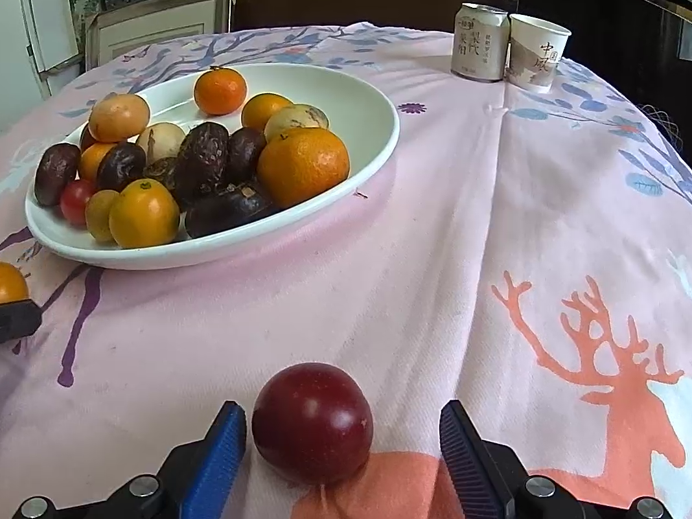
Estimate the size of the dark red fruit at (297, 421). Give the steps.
True span ≈ 3.7 cm
Opposite edges: (251, 417), (373, 430)
Span in the image = √((373 - 251)² + (430 - 417)²) = 123 px
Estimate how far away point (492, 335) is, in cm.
16.1
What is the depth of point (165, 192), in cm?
17.3
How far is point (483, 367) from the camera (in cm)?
15.2
